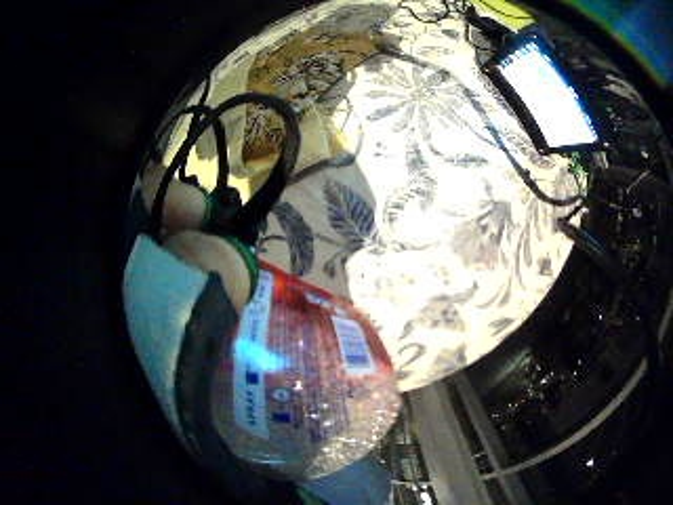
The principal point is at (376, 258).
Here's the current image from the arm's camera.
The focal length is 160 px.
Give the depth of the point at (493, 175) relative to the camera. Reply in plain English. About 12.3 cm.
Tell me how far into the scene the point at (463, 299) sits, measured from the camera. Reply in plain English. Estimated at 17.3 cm.
Does the point at (480, 329) lie farther from the camera than the point at (390, 240)? Write 1 for yes and 0 for no. 1
Please determine how far apart the point at (480, 329) and the point at (463, 299) are. Reply in plain English. I get 7.4 cm.
distance from camera to the point at (503, 228)? Reply in plain English. That's 14.2 cm.
How far into the scene is the point at (339, 175), counting from the camera? Reply in plain English. The camera is 12.9 cm from the point at (339, 175).
In the actual world, the point at (493, 175) is how far from the point at (503, 228)? Reply in plain English. approx 5.8 cm
